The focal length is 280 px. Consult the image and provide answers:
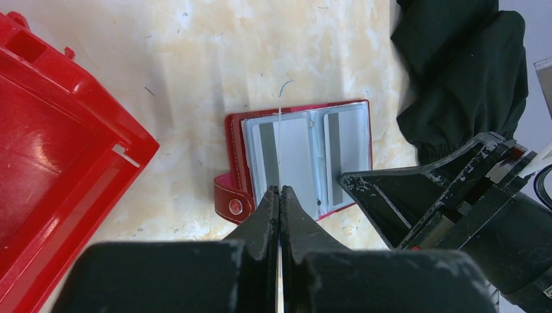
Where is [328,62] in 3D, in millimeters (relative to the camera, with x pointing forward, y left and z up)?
(260, -44, 87)

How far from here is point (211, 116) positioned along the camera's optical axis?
0.646 feet

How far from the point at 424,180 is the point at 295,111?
11.0cm

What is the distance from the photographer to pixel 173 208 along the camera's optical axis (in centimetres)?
18.5

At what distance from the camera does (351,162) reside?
0.268m

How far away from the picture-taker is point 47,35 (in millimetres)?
143

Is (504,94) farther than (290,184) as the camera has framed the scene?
Yes

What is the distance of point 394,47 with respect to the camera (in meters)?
0.318

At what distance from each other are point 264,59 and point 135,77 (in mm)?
96

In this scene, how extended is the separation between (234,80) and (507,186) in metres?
0.180

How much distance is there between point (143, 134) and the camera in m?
0.130

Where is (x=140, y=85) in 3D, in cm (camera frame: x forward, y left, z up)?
(16.9, 8.5, 4.3)

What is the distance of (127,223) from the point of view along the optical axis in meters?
0.169

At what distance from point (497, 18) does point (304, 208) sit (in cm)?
29.7

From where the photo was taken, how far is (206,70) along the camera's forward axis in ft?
0.633

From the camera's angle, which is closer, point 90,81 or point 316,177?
point 90,81

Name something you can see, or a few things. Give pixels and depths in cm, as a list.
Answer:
- bright red plastic bin (58, 162): 14.7 cm

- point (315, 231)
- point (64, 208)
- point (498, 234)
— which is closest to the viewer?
point (315, 231)
